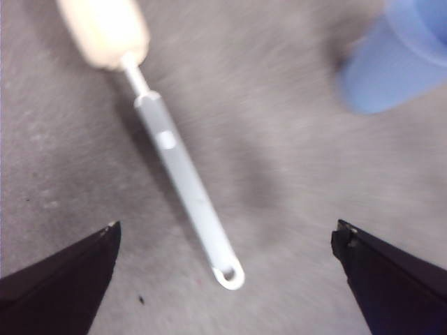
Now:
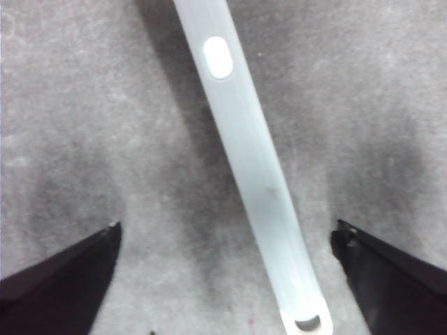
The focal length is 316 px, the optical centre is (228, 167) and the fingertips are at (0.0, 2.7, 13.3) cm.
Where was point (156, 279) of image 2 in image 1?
[141, 264]
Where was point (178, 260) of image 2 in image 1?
[153, 251]
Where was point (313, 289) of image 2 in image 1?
[228, 249]
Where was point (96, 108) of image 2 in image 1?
[100, 170]
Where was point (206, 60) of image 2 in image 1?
[162, 141]
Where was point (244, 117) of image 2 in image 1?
[183, 167]
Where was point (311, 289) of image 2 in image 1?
[227, 249]
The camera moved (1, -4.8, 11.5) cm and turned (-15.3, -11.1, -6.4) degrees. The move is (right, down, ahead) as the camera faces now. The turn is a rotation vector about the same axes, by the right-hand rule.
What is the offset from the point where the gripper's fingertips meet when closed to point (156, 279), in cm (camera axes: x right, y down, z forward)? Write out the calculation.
Match in image 1: (141, 264)
Lens distortion: small
Corrected for the turn = (141, 264) rotated by (15.3, 11.1, 6.4) degrees = (202, 169)
Disparity in y = 169 - 279 = -110 px
Pixels from centre = 169 - 167 = 2 px
Depth = (focal length · move down - pixels from centre · move ahead) / disparity = (316 · (-4.8) - 2 · 11.5) / (-110) = (-1516.8 - 23) / (-110) = -1539.8 / (-110) = 14.0 cm
Right of the camera = (x - centre x) · depth / focal length = (156 - 228) · 14.0 / 316 = -3.2 cm
Down from the camera = (y - centre y) · depth / focal length = (279 - 167) · 14.0 / 316 = 5.0 cm
Offset = (right, down, depth) - fingertips = (-3.2, 5.0, 14.0) - (0.0, 2.7, 13.3) = (-3.2, 2.3, 0.7) cm
Would the fingertips close on that exact spot? no
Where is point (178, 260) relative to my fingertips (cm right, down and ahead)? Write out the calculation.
Match in image 1: (153, 251)
Lens distortion: small
Corrected for the turn = (153, 251) rotated by (15.3, 11.1, 6.4) degrees = (213, 159)
Disparity in y = 159 - 260 = -101 px
Pixels from centre = 159 - 167 = -8 px
Depth = (focal length · move down - pixels from centre · move ahead) / disparity = (316 · (-4.8) - (-8) · 11.5) / (-101) = (-1516.8 - (-92)) / (-101) = -1424.8 / (-101) = 14.1 cm
Right of the camera = (x - centre x) · depth / focal length = (178 - 228) · 14.1 / 316 = -2.2 cm
Down from the camera = (y - centre y) · depth / focal length = (260 - 167) · 14.1 / 316 = 4.1 cm
Offset = (right, down, depth) - fingertips = (-2.2, 4.1, 14.1) - (0.0, 2.7, 13.3) = (-2.2, 1.4, 0.8) cm
Would the fingertips close on that exact spot? maybe
